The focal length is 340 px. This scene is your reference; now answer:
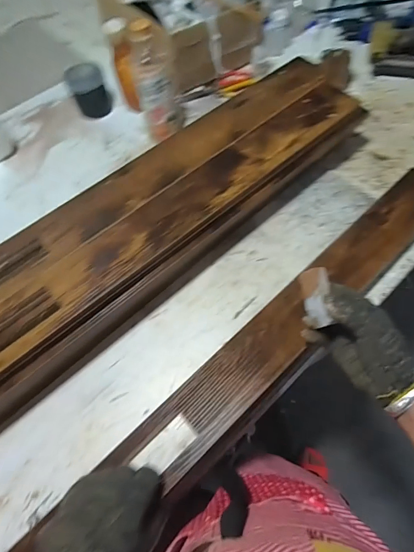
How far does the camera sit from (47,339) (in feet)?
1.434

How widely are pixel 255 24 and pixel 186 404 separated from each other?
79.5cm

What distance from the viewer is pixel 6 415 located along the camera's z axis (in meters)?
0.480

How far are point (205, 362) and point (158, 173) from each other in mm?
294

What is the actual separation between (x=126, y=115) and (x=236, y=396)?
65.4cm

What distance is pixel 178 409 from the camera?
1.485 ft

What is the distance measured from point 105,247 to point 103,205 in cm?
7.5

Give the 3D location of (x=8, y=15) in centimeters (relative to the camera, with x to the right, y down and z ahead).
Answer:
(-61.1, -80.5, 110.0)

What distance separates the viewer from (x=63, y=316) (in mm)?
439

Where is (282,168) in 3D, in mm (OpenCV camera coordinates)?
(118, -166, 529)

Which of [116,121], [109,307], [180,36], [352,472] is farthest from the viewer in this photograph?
[352,472]

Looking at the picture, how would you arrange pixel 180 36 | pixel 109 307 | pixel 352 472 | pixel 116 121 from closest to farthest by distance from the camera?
pixel 109 307 → pixel 180 36 → pixel 116 121 → pixel 352 472

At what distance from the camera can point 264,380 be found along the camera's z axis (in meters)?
0.440

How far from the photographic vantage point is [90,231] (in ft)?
1.616

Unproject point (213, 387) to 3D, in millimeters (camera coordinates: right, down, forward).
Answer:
(8, 149, 455)

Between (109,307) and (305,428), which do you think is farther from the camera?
(305,428)

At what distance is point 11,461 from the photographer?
46.0cm

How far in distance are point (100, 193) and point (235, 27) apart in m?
0.514

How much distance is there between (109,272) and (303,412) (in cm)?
107.3

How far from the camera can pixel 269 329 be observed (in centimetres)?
48.2

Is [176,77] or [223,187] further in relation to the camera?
[176,77]

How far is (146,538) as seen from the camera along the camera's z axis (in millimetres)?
344

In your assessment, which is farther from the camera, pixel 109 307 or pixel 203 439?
pixel 109 307
